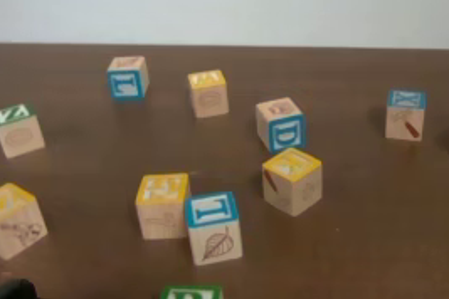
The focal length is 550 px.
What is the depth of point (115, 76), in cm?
51.0
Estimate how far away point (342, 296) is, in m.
0.311
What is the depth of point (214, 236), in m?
0.324
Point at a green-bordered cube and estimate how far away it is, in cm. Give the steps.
Location: (15, 120)
Opposite edges: (10, 106), (24, 151)
Span in pixels = √((24 − 10)² + (151 − 106)²) = 47 px
Real span ≈ 3.8 cm
Distance = focal length × real span / span in pixels = 550 × 3.8 / 47 = 44.5 cm
